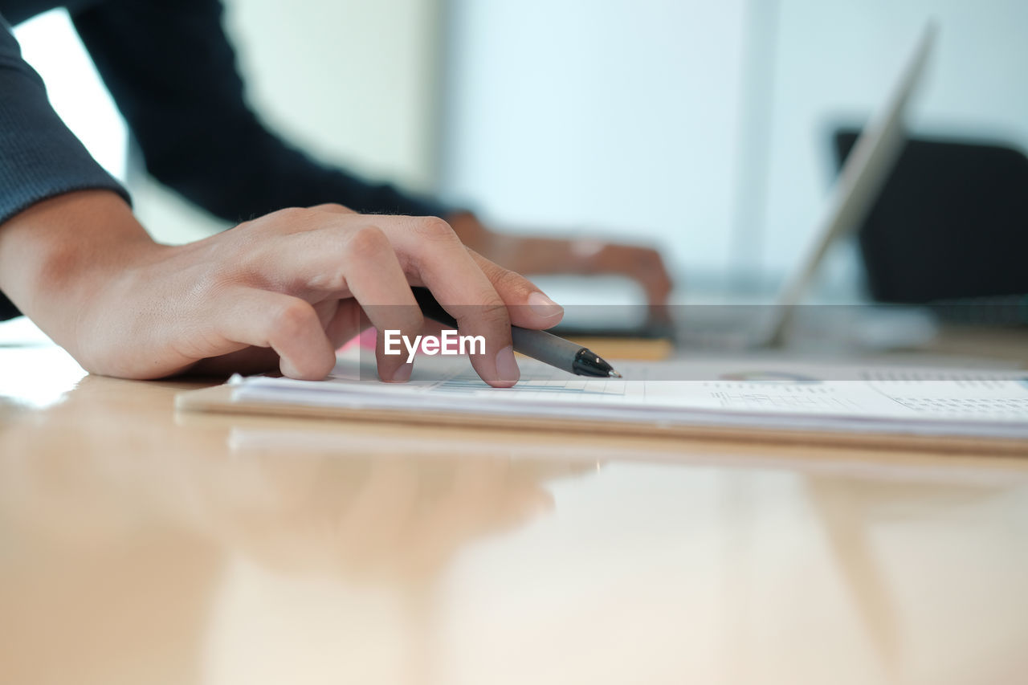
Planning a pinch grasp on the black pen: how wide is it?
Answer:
1.0 cm
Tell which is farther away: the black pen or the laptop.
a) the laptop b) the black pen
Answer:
a) the laptop
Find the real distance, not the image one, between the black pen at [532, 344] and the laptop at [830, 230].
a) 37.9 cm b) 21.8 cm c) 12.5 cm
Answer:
a) 37.9 cm
